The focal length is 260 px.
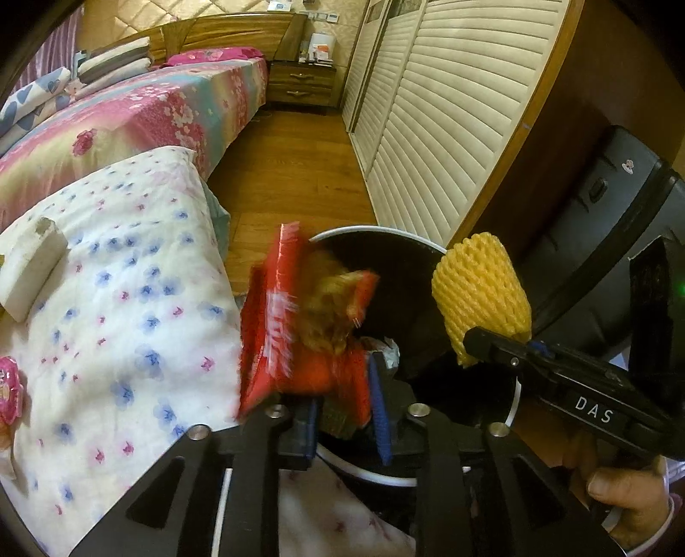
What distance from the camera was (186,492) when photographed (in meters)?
0.04

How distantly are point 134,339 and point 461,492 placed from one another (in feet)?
0.53

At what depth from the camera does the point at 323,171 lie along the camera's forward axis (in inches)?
46.78

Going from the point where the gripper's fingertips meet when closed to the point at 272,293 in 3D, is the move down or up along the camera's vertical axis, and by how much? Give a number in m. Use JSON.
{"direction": "up", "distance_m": 0.035}

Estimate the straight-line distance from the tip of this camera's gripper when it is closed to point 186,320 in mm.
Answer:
92

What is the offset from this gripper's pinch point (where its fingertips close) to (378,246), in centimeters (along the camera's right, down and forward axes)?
(3.1, -8.2, 13.3)

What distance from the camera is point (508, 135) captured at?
380 mm

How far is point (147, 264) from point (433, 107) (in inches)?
32.67

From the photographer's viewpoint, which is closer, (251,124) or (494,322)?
(494,322)

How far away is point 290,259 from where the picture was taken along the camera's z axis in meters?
0.10

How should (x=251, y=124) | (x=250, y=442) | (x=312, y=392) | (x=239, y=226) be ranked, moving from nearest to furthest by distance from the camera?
(x=250, y=442) < (x=312, y=392) < (x=239, y=226) < (x=251, y=124)

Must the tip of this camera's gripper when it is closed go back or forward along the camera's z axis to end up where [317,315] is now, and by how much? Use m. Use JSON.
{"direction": "back", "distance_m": 0.030}

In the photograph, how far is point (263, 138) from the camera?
51.61 inches

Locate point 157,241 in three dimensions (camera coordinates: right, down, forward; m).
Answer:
(-0.135, -0.037, 0.157)

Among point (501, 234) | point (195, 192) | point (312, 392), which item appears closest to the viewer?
point (312, 392)

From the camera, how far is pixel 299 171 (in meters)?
1.15

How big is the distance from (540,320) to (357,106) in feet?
5.35

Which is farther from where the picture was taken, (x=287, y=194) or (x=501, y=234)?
(x=287, y=194)

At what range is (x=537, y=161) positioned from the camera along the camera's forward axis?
15.05 inches

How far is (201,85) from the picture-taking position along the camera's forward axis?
0.56 meters

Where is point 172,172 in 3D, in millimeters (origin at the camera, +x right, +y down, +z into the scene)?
(-173, -120, 208)

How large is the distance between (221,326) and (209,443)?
0.283ft

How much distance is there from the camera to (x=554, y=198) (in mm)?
449

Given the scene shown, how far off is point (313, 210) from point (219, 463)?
99.8cm

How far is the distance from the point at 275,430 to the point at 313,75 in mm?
2201

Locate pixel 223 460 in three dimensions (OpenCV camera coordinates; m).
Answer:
(-0.037, 0.050, 0.065)

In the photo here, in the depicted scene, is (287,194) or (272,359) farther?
(287,194)
